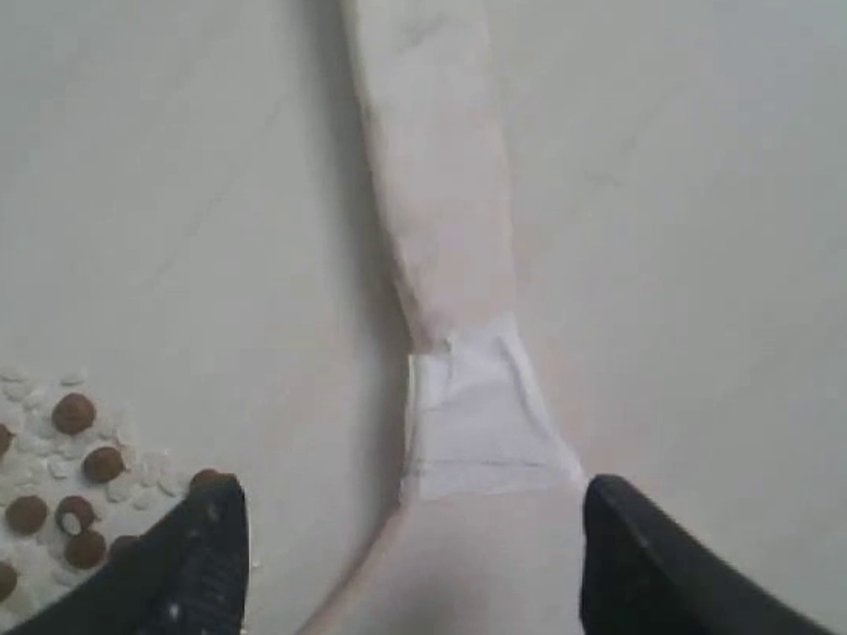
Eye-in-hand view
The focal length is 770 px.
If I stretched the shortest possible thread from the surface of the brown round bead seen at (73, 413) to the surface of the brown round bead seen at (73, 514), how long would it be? about 1.4 centimetres
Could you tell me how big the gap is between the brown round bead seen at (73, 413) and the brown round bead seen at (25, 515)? about 1.6 centimetres
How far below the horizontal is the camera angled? about 83°
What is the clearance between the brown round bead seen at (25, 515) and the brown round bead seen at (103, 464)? about 1.1 centimetres
